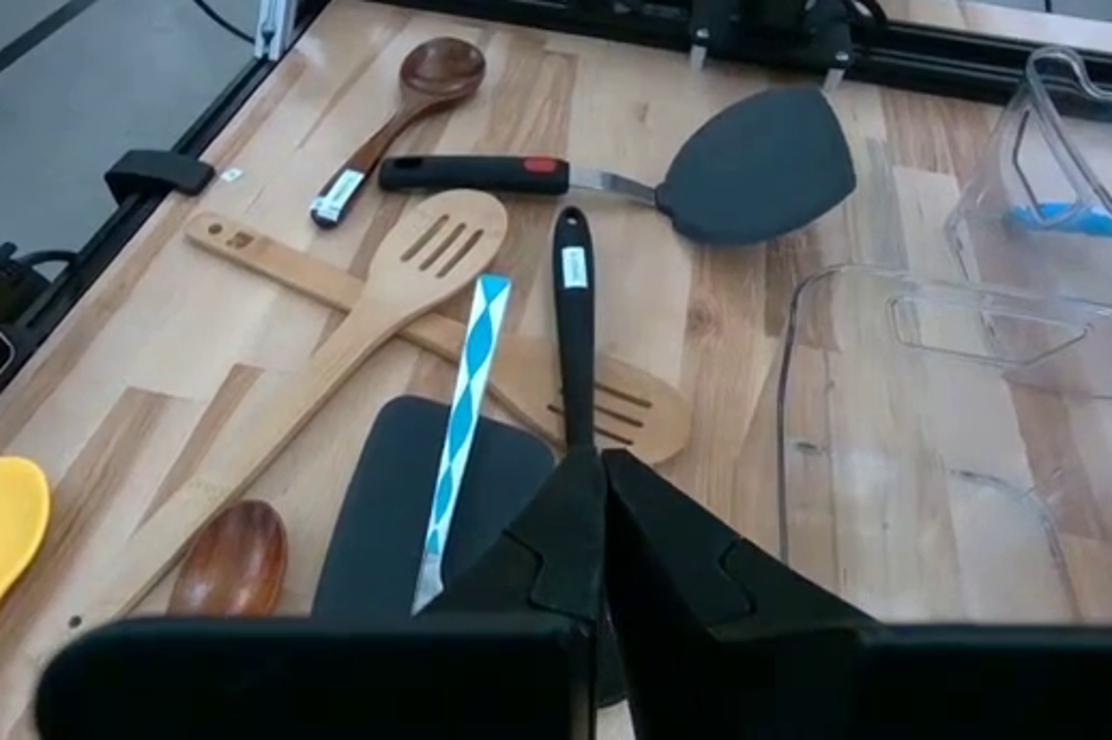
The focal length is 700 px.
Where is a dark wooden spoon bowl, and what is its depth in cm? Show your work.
Location: (230, 575)
Edges: (187, 557), (286, 557)
Size in pixels = 286 − 187 = 99 px
True size ≈ 3.8 cm
Depth = focal length × true size / size in pixels = 700 × 3.8 / 99 = 26.9 cm
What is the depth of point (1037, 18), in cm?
63.1
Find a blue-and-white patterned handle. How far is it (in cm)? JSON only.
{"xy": [494, 286], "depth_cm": 30.3}
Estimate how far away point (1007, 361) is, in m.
0.383
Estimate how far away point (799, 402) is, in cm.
35.9
